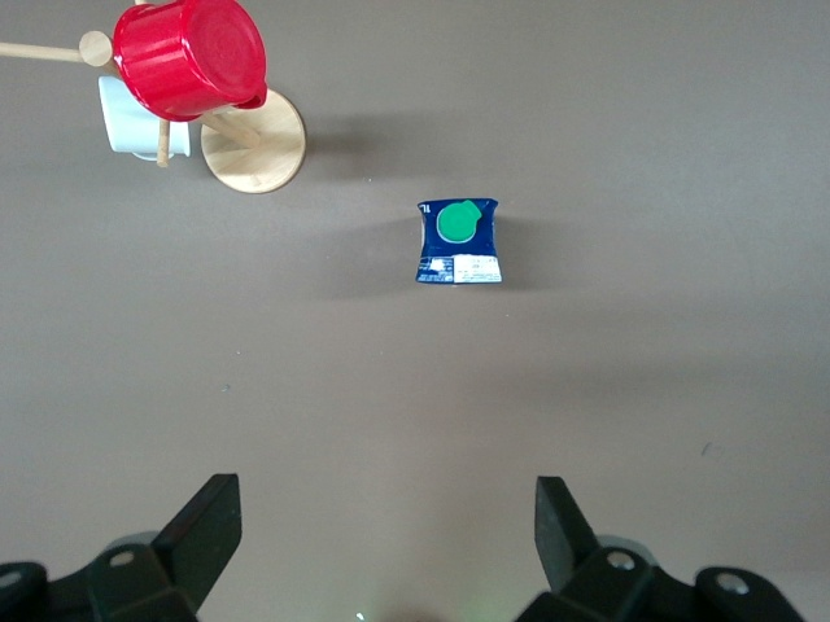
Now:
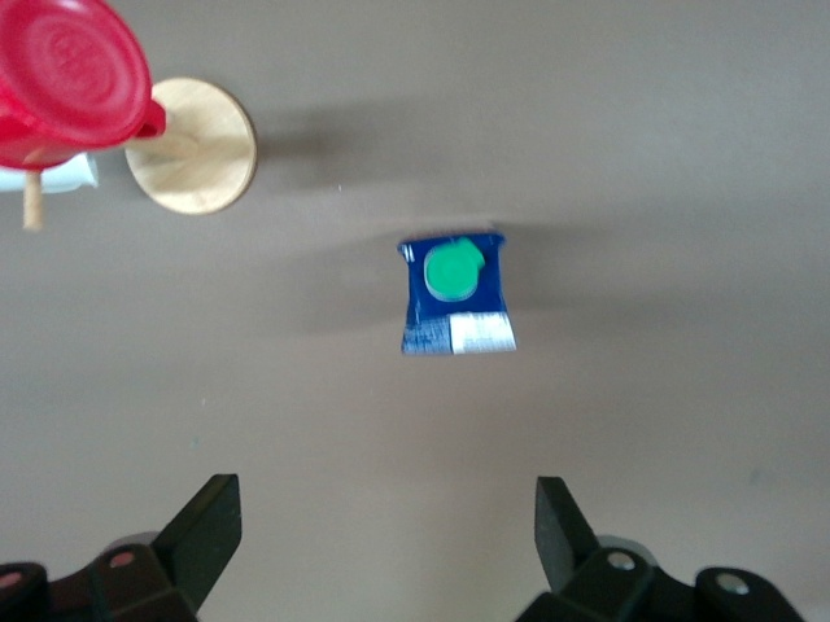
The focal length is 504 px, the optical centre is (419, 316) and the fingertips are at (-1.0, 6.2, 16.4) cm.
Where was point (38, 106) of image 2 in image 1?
[201, 66]
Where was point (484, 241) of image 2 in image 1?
[482, 203]
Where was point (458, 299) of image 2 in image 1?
[460, 241]
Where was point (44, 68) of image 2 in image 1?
[209, 45]
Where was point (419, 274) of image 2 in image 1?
[433, 223]
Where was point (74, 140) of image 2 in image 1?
[219, 92]
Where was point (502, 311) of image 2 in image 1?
[493, 256]
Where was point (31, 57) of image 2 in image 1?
[204, 38]
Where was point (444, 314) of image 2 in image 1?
[449, 255]
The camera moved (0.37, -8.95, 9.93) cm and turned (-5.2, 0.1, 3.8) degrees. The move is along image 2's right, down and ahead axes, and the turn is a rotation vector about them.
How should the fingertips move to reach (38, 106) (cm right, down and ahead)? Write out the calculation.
In image 1: (201, 66)
Lens distortion: small
Corrected for the turn = (201, 66) rotated by (5.2, -0.1, -3.8) degrees = (171, 22)
Disparity in x = 171 − 38 = 133 px
Pixels from centre = 171 − 419 = -248 px
Depth = (focal length × move right − pixels from centre × move ahead) / disparity = (504 × 0.37 − (-248) × 9.93) / 133 = (186.48 − (-2462.64)) / 133 = 2649.12 / 133 = 19.9 cm
Right of the camera ≈ -15.2 cm
Down from the camera ≈ -8.4 cm
From the fingertips = (right, down, depth) − fingertips = (-15.2, -8.4, 19.9) − (-1.0, 6.2, 16.4) = (-14.2, -14.6, 3.5) cm
Between the fingers? no
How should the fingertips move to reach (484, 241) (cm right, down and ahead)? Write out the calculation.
In image 1: (482, 203)
Lens distortion: small
Corrected for the turn = (482, 203) rotated by (5.2, -0.1, -3.8) degrees = (473, 150)
Disparity in y = 150 − 241 = -91 px
Pixels from centre = 150 − 316 = -166 px
Depth = (focal length × move down − pixels from centre × move ahead) / disparity = (504 × (-8.95) − (-166) × 9.93) / (-91) = (-4510.8 − (-1648.38)) / (-91) = -2862.42 / (-91) = 31.5 cm
Right of the camera = (x − centre x) × depth / focal length = (484 − 419) × 31.5 / 504 = 4.1 cm
Down from the camera = (y − centre y) × depth / focal length = (241 − 316) × 31.5 / 504 = -4.7 cm
From the fingertips = (right, down, depth) − fingertips = (4.1, -4.7, 31.5) − (-1.0, 6.2, 16.4) = (5.1, -10.9, 15.1) cm
Between the fingers? no
